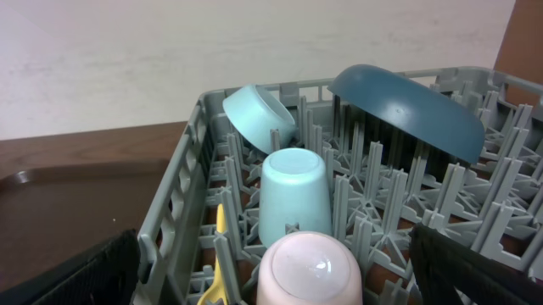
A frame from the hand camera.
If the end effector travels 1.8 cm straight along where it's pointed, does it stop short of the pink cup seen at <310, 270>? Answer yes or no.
yes

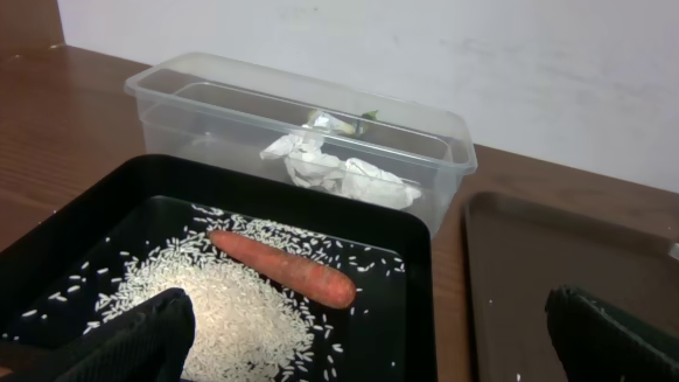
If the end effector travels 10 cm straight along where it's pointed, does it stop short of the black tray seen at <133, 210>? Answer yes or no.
yes

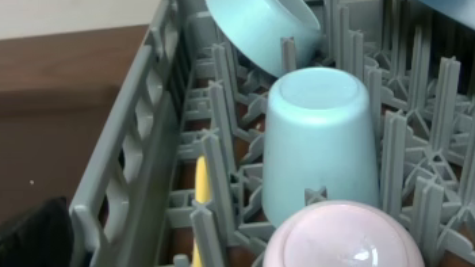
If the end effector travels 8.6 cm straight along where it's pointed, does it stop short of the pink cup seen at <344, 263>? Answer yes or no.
no

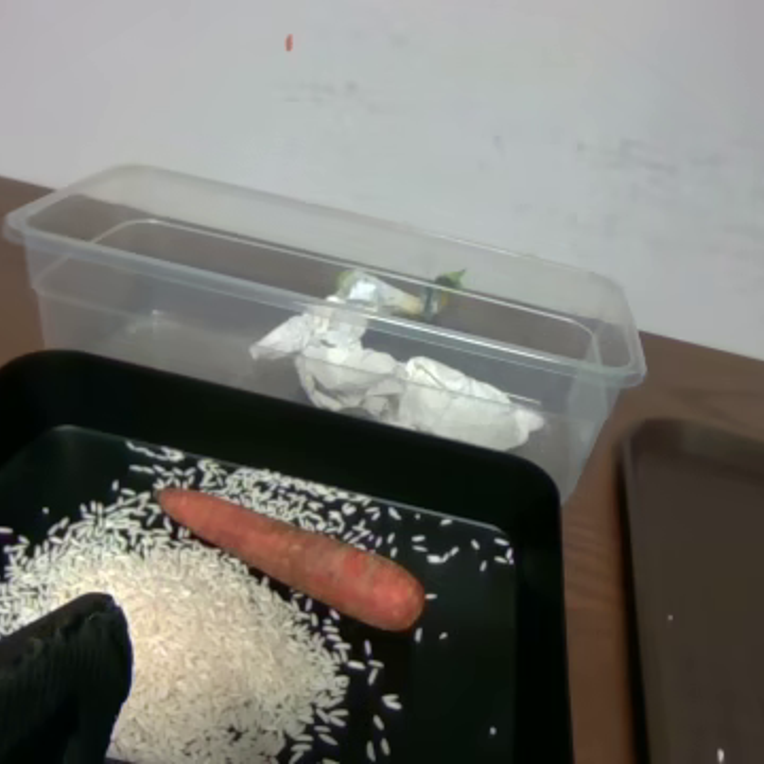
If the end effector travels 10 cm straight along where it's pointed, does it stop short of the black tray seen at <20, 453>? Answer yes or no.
yes

